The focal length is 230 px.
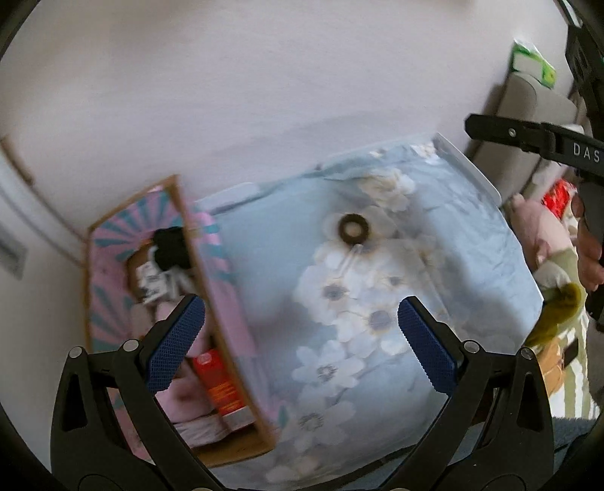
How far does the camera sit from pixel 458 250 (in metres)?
0.341

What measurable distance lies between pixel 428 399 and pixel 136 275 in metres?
0.491

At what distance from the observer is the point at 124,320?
0.885ft

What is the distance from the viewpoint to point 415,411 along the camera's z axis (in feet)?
0.722

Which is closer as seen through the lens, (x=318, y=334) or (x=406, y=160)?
(x=318, y=334)

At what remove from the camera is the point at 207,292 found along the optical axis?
0.220 meters

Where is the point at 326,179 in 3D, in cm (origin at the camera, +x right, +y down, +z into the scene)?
(4.4, -12.0, 41.4)

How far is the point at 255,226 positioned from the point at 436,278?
1.002 feet

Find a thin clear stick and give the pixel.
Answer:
(349,261)

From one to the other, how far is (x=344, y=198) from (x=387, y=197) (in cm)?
8.4

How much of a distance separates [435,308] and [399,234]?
5.32 inches

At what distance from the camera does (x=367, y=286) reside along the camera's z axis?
325mm

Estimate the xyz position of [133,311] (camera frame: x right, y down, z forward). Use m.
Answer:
(-0.271, 0.106, 0.293)

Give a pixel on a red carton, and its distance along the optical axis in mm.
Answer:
(221, 385), 216 mm

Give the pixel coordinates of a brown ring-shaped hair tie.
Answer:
(354, 227)

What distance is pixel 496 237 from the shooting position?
1.115ft

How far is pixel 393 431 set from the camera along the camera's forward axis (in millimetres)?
210

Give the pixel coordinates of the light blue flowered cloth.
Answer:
(434, 264)

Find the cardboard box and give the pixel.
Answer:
[223, 287]

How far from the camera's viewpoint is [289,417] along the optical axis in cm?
23.7
